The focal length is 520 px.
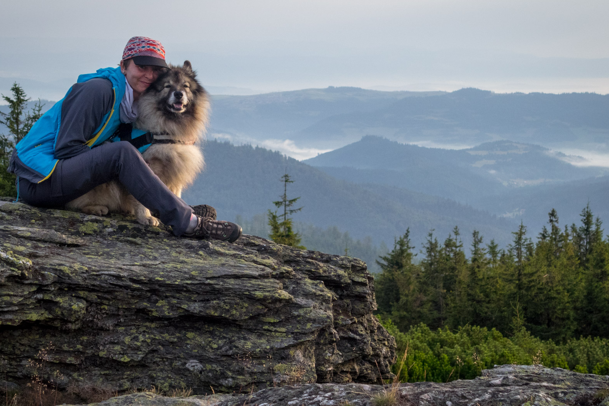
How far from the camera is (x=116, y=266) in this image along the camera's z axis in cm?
668

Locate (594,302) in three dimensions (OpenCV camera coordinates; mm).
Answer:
(15881, 5453, 28495)

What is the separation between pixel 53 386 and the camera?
247 inches

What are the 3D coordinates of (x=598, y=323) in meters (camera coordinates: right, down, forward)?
(15.99, 6.59, 28.28)

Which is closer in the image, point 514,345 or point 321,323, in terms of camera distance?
point 321,323

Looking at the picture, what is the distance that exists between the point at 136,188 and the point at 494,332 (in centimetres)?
1992

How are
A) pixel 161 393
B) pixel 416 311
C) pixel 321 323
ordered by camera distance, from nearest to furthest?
pixel 161 393 → pixel 321 323 → pixel 416 311

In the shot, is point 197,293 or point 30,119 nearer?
point 197,293

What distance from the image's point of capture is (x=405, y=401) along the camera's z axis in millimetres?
4877

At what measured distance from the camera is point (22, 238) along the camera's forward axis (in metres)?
6.83

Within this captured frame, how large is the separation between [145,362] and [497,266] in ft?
119

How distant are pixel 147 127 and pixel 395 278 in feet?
122

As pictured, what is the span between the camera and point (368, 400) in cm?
486

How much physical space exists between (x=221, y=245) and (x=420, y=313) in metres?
32.9

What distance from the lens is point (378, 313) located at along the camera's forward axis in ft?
137

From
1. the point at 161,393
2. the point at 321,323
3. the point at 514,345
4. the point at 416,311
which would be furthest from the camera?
the point at 416,311

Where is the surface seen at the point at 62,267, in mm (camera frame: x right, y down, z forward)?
(-3027, 803, 6388)

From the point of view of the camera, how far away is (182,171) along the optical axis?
8.19m

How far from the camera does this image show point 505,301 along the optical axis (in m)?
30.8

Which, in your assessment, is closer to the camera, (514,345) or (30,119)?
(514,345)

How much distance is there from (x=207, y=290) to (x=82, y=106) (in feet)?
9.87

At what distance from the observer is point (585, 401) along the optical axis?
180 inches

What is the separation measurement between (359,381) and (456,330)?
2195 cm
